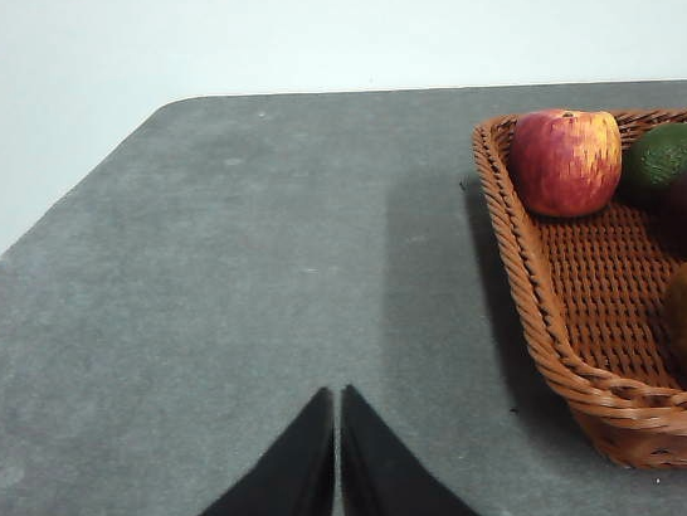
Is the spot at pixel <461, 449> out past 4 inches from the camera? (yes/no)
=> yes
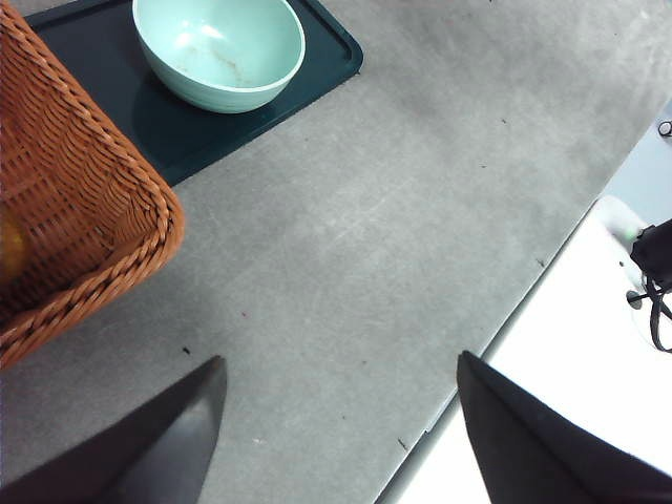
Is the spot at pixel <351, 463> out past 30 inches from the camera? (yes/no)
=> no
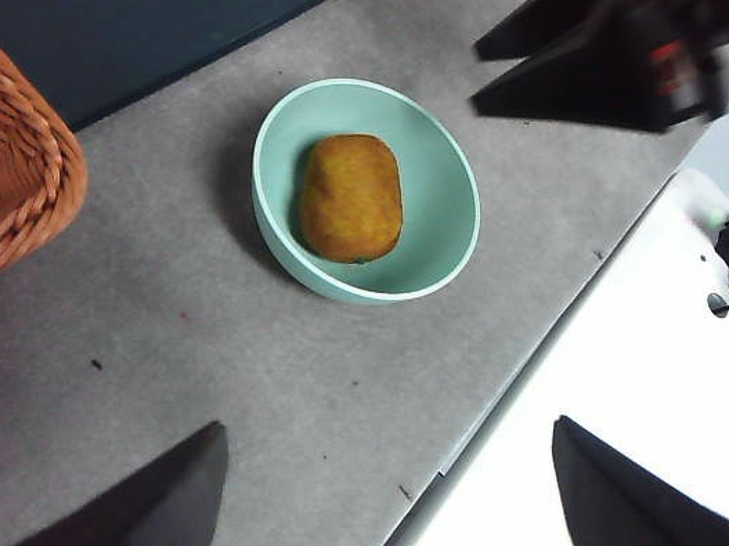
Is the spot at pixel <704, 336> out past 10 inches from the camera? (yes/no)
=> yes
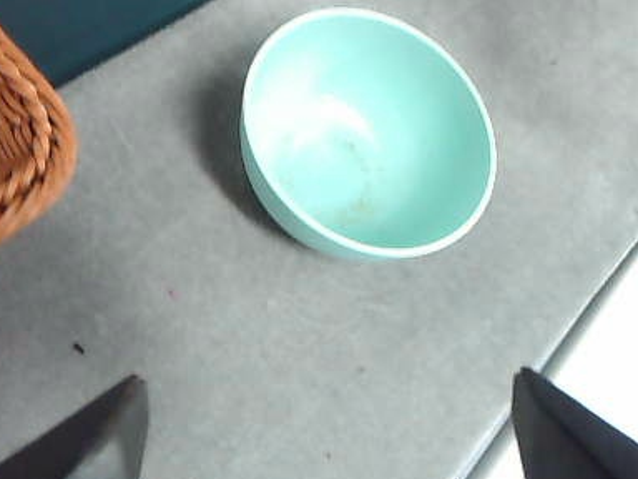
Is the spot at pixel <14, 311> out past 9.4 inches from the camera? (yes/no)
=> yes
